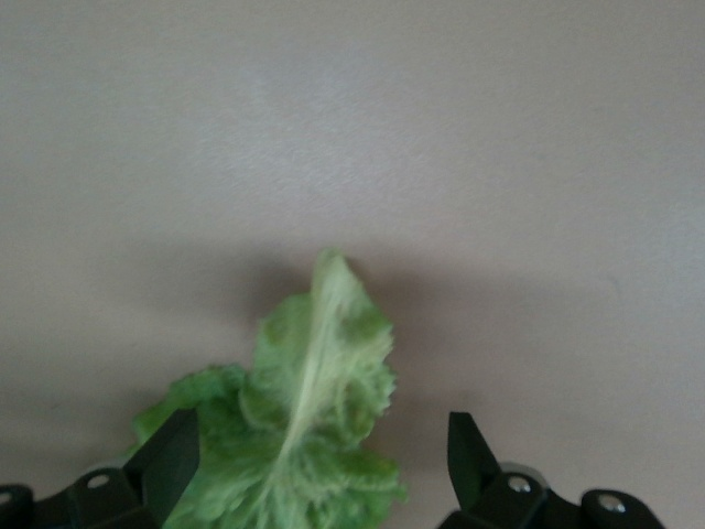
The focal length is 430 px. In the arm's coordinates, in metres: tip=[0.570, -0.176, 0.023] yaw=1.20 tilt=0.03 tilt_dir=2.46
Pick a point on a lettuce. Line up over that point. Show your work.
Lettuce: at (284, 424)
Going straight down, the gripper lands at: (327, 416)
Offset right in the picture ≈ -0.017 m
Offset up in the picture ≈ -0.002 m
Picture right, in the arm's axes = (cos(yaw), sin(yaw)) = (cos(1.20), sin(1.20)) = (0.362, 0.932)
Picture up, in the arm's axes = (-sin(yaw), cos(yaw)) = (-0.932, 0.362)
Move = offset right × picture right + offset up × picture up = -0.017 × (0.362, 0.932) + (-0.002) × (-0.932, 0.362) = (-0.004, -0.017) m
Target = tip + move = (0.570, -0.176) + (-0.004, -0.017) = (0.566, -0.193) m
Length of the move = √((-0.004)² + (-0.017)²) = 0.017 m
Lined up already (within 0.02 m)? 0.017 < 0.02, so yes
